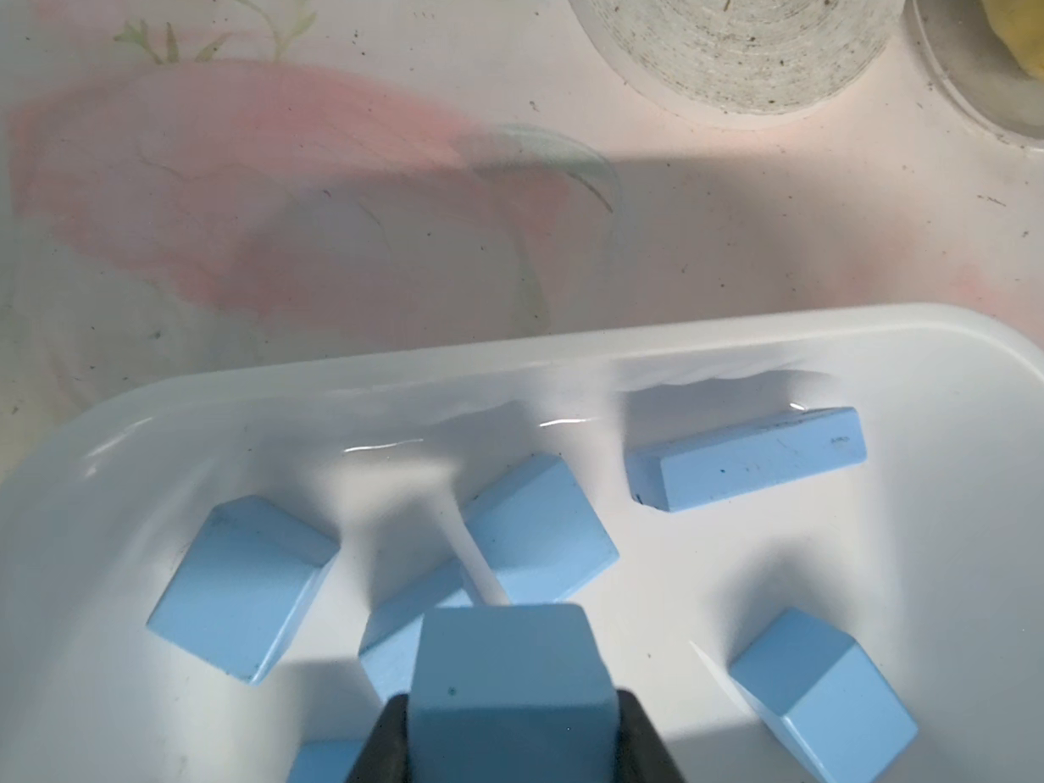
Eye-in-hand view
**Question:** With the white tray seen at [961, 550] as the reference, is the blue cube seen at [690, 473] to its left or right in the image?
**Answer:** Left.

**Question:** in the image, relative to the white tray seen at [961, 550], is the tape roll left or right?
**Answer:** Left.

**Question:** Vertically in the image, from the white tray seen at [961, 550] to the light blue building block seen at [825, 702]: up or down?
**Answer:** Down.

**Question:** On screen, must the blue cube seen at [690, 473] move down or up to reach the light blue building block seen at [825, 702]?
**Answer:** Down.

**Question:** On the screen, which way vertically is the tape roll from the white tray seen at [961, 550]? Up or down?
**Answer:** Up.

